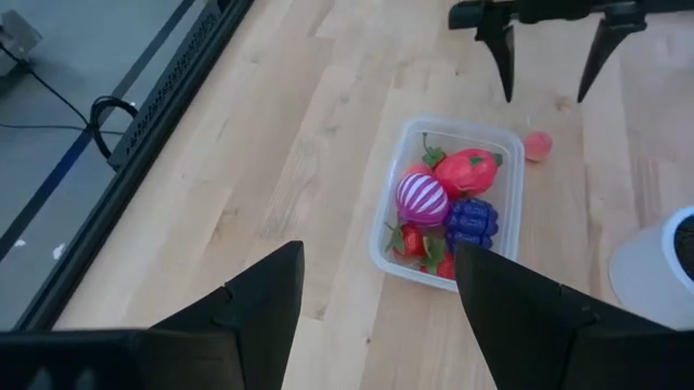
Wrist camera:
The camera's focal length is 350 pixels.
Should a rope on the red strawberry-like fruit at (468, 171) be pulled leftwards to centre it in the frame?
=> yes
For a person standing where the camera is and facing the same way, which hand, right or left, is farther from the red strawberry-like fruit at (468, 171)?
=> left
